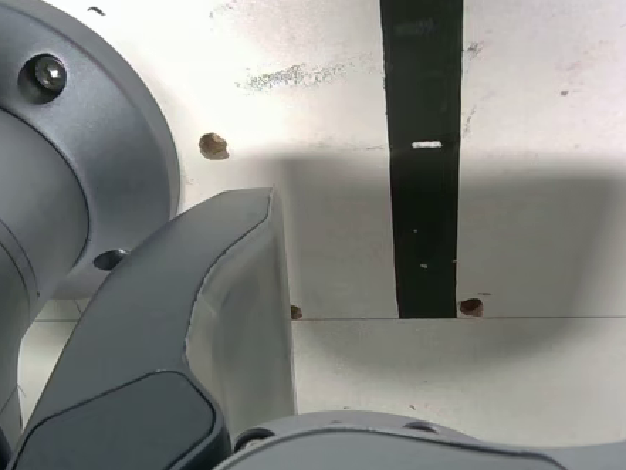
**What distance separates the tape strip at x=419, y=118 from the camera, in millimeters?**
The z-distance from the camera to the tape strip at x=419, y=118 is 157 mm.

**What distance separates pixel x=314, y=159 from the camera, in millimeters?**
The z-distance from the camera to pixel x=314, y=159 is 168 mm.

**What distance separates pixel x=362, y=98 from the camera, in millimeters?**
The z-distance from the camera to pixel x=362, y=98 is 155 mm.

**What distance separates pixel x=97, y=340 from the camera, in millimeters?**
The z-distance from the camera to pixel x=97, y=340 is 79 mm.

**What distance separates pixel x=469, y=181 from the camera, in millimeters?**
The z-distance from the camera to pixel x=469, y=181 is 168 mm.

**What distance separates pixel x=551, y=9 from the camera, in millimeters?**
The z-distance from the camera to pixel x=551, y=9 is 138 mm.

